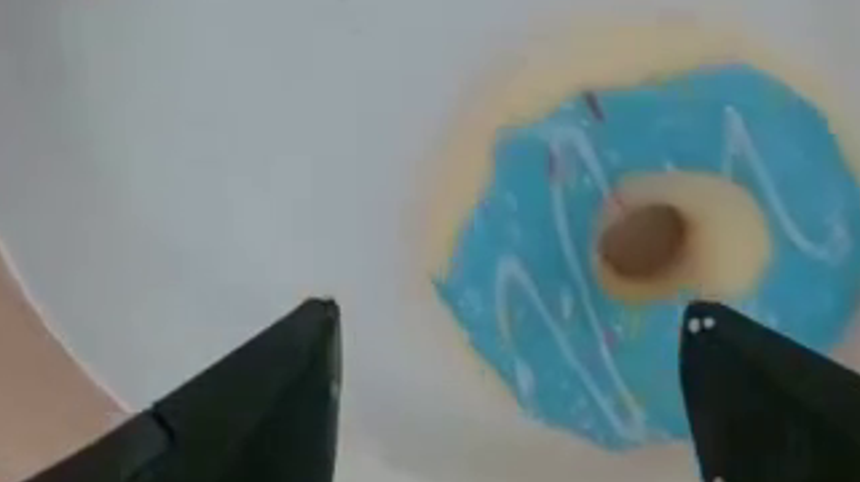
1. If something struck the white plate @ column 255, row 46 on its right as seen in the photo, would the white plate @ column 255, row 46 move toward the middle or the edge of the frame?
1: the middle
2: the edge
2: the edge
2. Someone directly in front of the camera, looking back at it, wants to face the blue-iced donut. Should they turn right or left?
1: right
2: left
2: left
